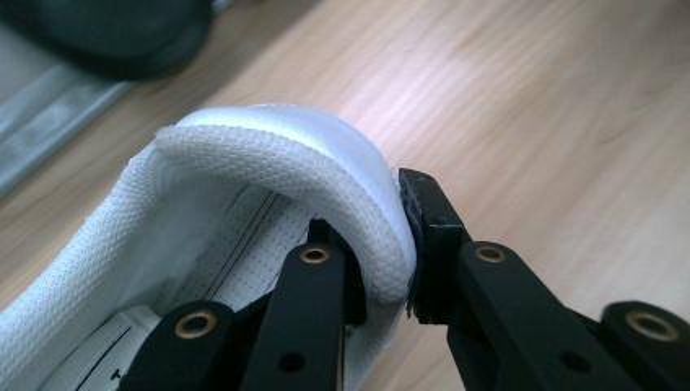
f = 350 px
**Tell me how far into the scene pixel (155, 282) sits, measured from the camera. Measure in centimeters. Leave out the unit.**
12.9

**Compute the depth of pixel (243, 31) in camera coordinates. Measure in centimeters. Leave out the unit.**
23.0

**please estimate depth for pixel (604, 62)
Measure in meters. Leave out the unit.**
0.225

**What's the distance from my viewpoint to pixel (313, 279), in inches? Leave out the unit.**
2.7

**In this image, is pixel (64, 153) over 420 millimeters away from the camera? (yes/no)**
no

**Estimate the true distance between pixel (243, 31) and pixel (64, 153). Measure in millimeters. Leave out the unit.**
132

